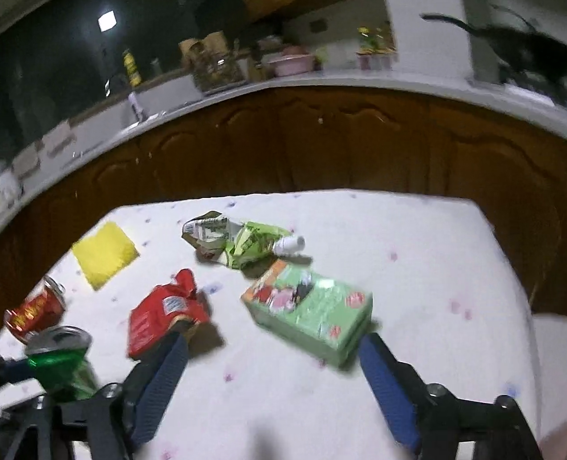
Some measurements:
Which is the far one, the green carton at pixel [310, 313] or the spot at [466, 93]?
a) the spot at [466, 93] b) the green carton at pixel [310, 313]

a) the spot at [466, 93]

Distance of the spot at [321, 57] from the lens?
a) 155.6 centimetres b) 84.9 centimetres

a) 155.6 centimetres

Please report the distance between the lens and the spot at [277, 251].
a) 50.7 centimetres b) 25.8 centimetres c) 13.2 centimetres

b) 25.8 centimetres

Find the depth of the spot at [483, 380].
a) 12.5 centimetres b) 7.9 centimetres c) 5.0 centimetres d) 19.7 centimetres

a) 12.5 centimetres

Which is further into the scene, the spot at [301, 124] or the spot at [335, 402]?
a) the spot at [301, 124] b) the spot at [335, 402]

a) the spot at [301, 124]

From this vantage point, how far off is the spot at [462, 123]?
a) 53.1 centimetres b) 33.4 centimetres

a) 53.1 centimetres

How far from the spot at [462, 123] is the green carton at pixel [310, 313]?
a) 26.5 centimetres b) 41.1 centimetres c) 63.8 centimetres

c) 63.8 centimetres

